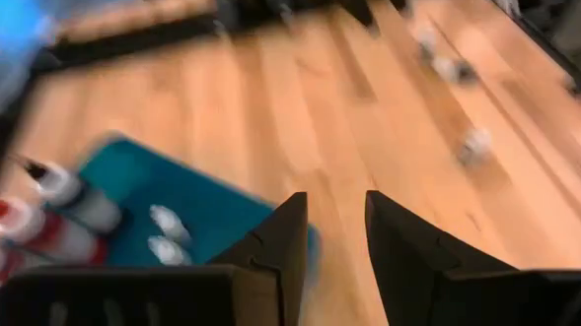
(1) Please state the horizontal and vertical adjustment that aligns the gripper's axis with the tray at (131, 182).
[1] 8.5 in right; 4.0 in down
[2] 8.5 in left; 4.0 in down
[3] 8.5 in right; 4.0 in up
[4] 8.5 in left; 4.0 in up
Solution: [2]
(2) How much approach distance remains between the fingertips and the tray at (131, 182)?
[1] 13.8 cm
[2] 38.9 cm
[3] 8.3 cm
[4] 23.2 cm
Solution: [4]
